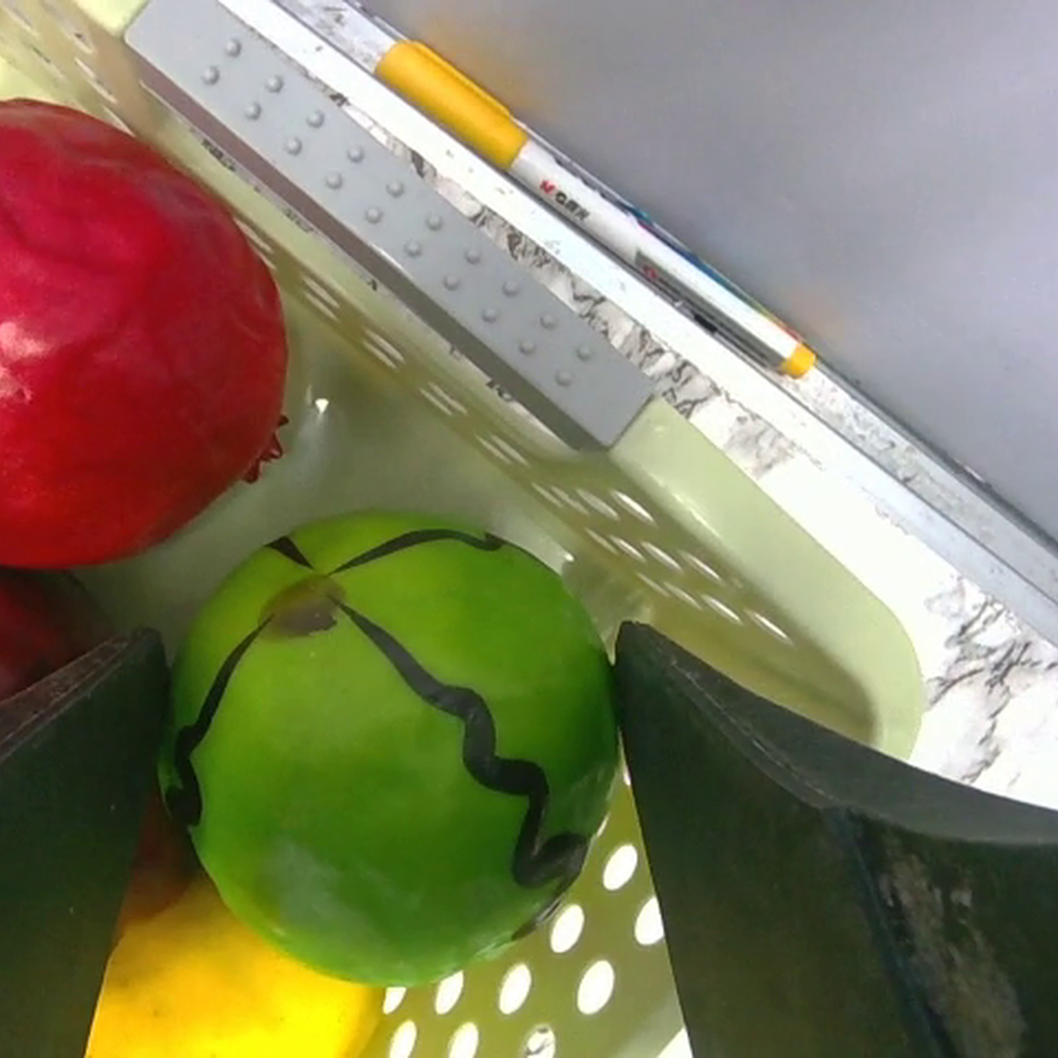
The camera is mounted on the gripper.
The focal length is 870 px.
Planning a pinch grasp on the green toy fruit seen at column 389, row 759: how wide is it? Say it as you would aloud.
sixty-six millimetres
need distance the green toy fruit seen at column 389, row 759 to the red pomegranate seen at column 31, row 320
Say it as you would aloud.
seventy-four millimetres
